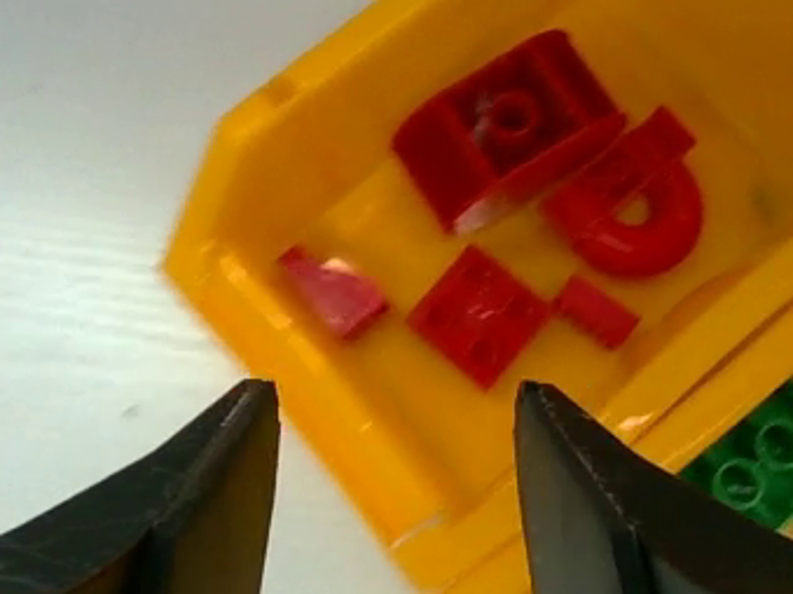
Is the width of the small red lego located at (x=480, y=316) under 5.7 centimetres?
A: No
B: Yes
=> B
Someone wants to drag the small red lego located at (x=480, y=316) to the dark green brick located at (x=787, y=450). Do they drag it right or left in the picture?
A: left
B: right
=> B
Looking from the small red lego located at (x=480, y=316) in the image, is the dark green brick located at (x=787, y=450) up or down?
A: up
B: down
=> B
